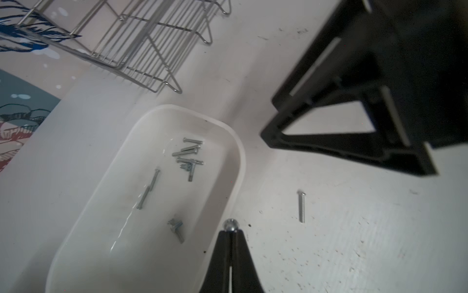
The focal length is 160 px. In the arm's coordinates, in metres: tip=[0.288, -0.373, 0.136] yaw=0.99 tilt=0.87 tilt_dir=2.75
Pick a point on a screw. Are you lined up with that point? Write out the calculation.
Screw: at (230, 225)
Going straight down, the gripper lands at: (253, 223)
Error right in the image ≈ -0.001 m
Error up in the image ≈ 0.005 m
Image right, in the arm's axes = (cos(yaw), sin(yaw)) = (cos(0.99), sin(0.99)) = (0.549, 0.836)
Image up, in the arm's axes = (-sin(yaw), cos(yaw)) = (-0.836, 0.549)
Move = error right × image right + error up × image up = -0.001 × (0.549, 0.836) + 0.005 × (-0.836, 0.549) = (-0.005, 0.002) m
New position = tip + move = (0.288, -0.373) + (-0.005, 0.002) = (0.283, -0.371) m
Distance to move = √((-0.005)² + 0.002²) = 0.005 m
Lined up (within 0.02 m)? 0.005 < 0.02, so yes
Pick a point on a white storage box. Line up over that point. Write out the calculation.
White storage box: at (240, 157)
Going straight down, the gripper lands at: (253, 223)
Error right in the image ≈ -0.003 m
Error up in the image ≈ 0.063 m
Image right, in the arm's axes = (cos(yaw), sin(yaw)) = (cos(0.99), sin(0.99)) = (0.549, 0.836)
Image up, in the arm's axes = (-sin(yaw), cos(yaw)) = (-0.836, 0.549)
Move = error right × image right + error up × image up = -0.003 × (0.549, 0.836) + 0.063 × (-0.836, 0.549) = (-0.054, 0.032) m
New position = tip + move = (0.288, -0.373) + (-0.054, 0.032) = (0.234, -0.341) m
Distance to move = √((-0.054)² + 0.032²) = 0.063 m
Already lined up (within 0.02 m)? 0.063 ≥ 0.02, so no
